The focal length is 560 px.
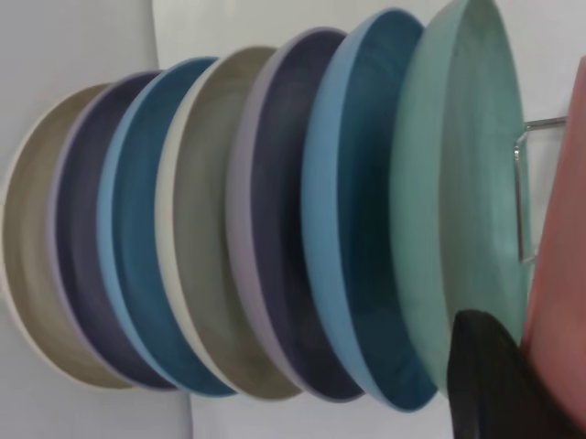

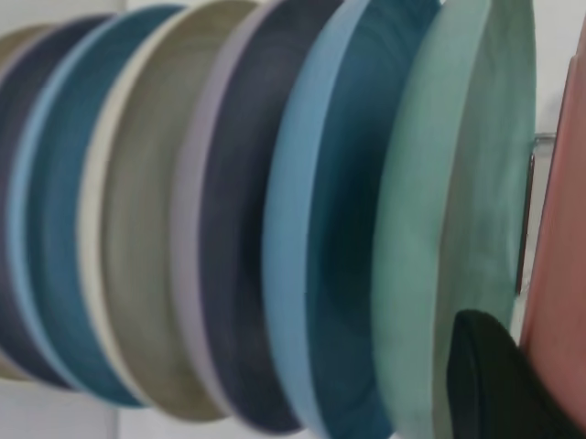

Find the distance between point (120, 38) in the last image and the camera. approximately 23.6 cm
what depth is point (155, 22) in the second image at approximately 24.2 cm
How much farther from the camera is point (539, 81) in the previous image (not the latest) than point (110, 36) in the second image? 12.5 cm
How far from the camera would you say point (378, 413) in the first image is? approximately 42.4 cm
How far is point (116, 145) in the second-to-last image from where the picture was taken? approximately 26.4 cm
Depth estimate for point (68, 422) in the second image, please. approximately 41.7 cm
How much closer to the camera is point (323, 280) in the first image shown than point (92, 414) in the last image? 21.9 cm
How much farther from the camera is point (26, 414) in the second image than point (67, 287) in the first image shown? 11.6 cm
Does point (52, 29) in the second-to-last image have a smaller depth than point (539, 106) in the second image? nope
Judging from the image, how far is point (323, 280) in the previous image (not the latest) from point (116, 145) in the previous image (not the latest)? approximately 12.1 cm
